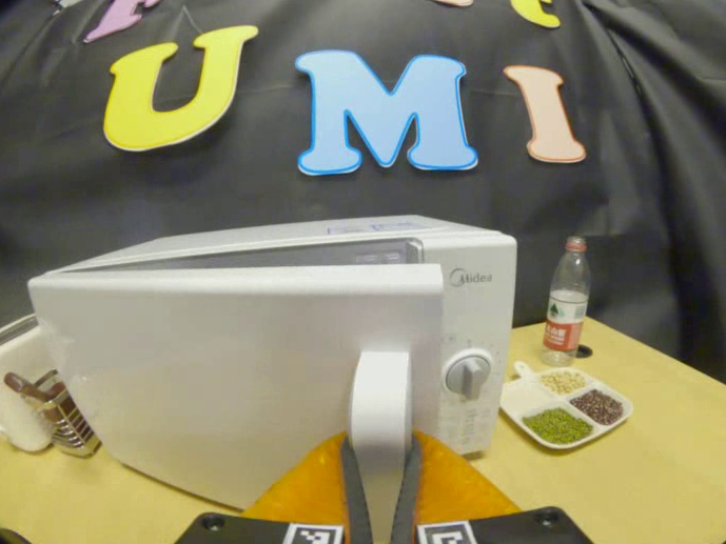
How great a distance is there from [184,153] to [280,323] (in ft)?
1.909

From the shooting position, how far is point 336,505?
77mm

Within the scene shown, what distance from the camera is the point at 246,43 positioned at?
0.525 m

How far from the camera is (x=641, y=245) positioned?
697mm

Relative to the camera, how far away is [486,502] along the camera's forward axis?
2.90 inches

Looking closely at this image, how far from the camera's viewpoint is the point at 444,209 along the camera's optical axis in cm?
63.7

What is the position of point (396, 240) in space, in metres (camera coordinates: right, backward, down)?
(0.024, -0.238, -0.026)

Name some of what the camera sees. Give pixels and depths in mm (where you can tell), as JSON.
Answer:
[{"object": "clear plastic bottle", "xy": [568, 300]}, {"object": "cream toaster", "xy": [10, 400]}, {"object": "white microwave", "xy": [475, 309], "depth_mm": 249}, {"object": "wooden table", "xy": [680, 485]}]

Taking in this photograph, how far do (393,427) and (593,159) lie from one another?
2.919ft

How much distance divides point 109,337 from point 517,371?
0.517 m

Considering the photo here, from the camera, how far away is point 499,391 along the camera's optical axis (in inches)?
11.04

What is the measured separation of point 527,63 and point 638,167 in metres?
0.458

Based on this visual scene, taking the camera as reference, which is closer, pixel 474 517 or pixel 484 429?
pixel 474 517

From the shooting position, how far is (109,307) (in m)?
0.141

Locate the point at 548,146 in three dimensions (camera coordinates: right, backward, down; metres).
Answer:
(0.428, -0.649, -0.335)

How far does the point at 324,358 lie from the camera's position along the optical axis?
13.7 cm

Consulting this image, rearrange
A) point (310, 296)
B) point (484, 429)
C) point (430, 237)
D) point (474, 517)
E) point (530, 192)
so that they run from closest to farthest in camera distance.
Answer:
point (474, 517)
point (310, 296)
point (430, 237)
point (484, 429)
point (530, 192)

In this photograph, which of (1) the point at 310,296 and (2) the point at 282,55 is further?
(2) the point at 282,55
